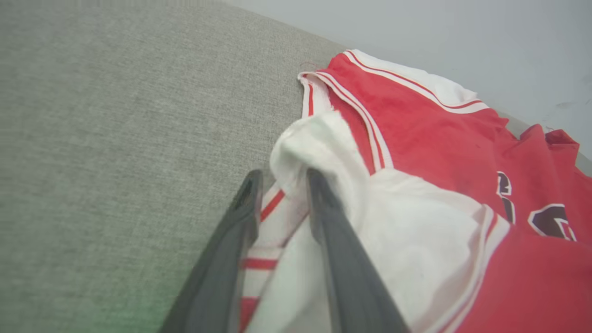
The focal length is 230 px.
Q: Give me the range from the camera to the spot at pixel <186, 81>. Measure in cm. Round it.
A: 14
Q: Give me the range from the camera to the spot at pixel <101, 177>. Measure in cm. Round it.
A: 9
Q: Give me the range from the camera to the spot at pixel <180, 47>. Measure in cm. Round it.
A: 16
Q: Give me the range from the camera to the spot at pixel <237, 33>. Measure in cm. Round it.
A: 21
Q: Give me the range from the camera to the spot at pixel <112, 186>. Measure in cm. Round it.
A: 9
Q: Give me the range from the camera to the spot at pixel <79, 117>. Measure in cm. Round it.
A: 11
